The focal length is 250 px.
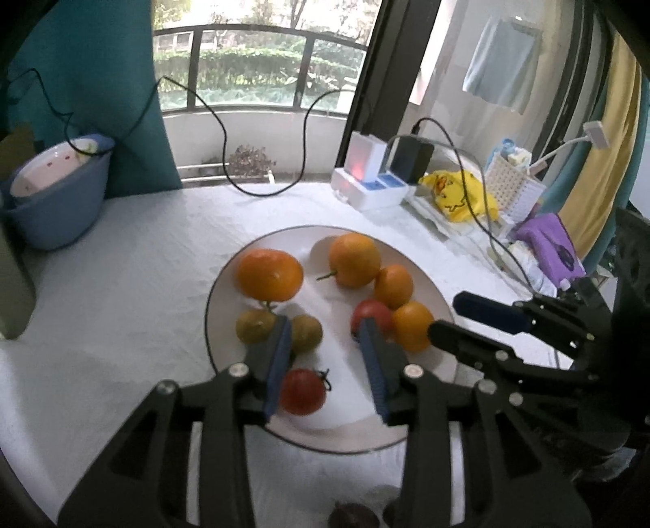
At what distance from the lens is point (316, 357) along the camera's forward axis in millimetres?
158

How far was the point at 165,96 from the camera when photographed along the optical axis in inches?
44.60

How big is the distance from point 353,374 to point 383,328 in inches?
1.47

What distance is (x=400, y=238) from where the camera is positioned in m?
0.28

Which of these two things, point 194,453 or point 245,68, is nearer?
point 194,453

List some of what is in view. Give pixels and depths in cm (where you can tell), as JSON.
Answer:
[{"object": "blue basin", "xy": [57, 203]}, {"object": "greenish fruit", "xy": [308, 331], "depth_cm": 14.8}, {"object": "red tomato", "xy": [303, 391], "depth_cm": 11.8}, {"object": "white plate", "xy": [325, 441], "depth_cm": 10.6}, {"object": "purple cloth", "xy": [551, 243]}]

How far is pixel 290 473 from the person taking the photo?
103mm

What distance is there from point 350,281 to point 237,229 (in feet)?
0.41

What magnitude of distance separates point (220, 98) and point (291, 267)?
1741mm

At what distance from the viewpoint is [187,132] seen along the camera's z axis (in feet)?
4.24

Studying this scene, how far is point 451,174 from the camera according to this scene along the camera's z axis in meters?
0.30

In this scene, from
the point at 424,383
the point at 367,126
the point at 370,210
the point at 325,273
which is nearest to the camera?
the point at 424,383

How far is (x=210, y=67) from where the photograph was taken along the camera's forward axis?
3.682 feet

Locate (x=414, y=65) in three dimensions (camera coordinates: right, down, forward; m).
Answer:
(0.147, -0.314, 0.284)

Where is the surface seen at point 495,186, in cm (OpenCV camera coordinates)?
(32.2, -14.0, 36.6)

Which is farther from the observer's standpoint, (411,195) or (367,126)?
(367,126)

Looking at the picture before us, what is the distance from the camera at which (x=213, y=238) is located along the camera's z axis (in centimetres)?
21.9

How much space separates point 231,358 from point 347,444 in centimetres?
8.1
